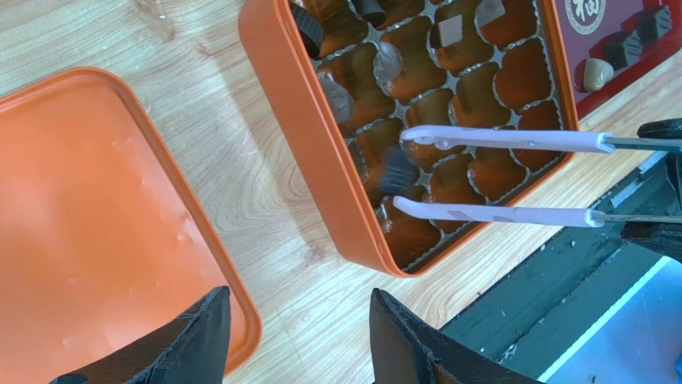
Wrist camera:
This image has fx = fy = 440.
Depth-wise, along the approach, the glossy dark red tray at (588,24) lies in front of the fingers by twelve inches.
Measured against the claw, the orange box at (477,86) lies right.
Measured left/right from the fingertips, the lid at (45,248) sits five inches to the left.
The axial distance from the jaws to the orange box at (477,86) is eight inches.
